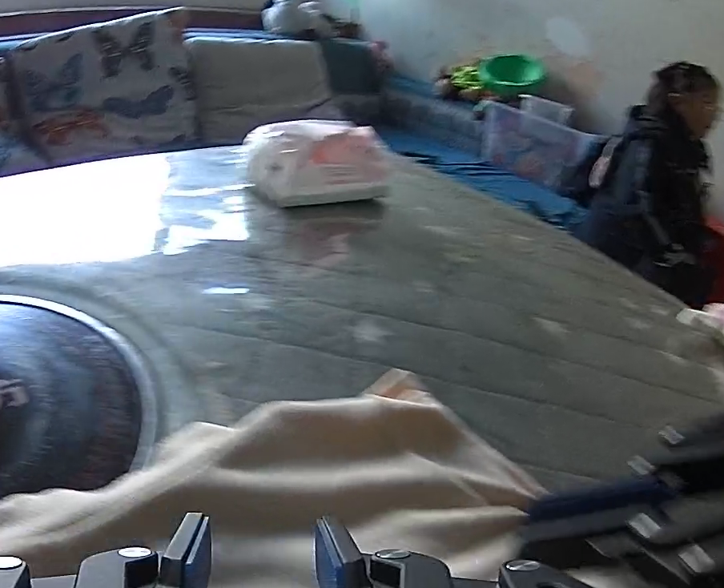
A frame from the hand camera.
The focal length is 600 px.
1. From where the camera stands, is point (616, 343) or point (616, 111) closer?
point (616, 343)
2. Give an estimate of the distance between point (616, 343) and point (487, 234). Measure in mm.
184 mm
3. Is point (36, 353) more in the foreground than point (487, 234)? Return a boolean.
true
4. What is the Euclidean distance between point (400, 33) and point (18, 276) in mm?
2693 mm
